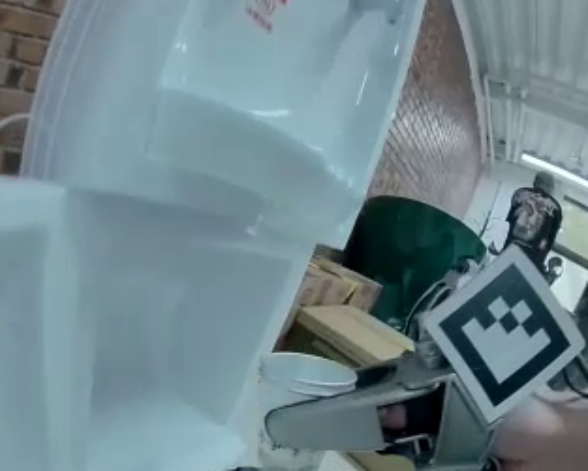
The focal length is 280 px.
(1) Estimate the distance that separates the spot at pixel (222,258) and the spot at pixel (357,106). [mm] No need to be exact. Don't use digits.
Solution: Two hundred two millimetres
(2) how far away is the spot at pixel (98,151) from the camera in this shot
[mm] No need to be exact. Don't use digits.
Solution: One hundred five millimetres
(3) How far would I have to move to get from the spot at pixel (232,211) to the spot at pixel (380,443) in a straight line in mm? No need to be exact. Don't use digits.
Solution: One hundred sixty-nine millimetres
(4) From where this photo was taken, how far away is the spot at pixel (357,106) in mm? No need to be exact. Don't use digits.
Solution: Two hundred ninety-five millimetres
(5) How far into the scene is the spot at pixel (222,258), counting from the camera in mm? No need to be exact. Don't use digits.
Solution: Two hundred fifty-one millimetres
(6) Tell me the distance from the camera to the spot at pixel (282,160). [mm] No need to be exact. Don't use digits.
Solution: One hundred sixty-five millimetres
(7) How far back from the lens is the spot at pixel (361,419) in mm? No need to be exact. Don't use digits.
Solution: One hundred forty-nine millimetres
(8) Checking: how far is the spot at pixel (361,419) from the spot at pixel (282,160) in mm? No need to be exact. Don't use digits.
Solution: One hundred fifty-eight millimetres
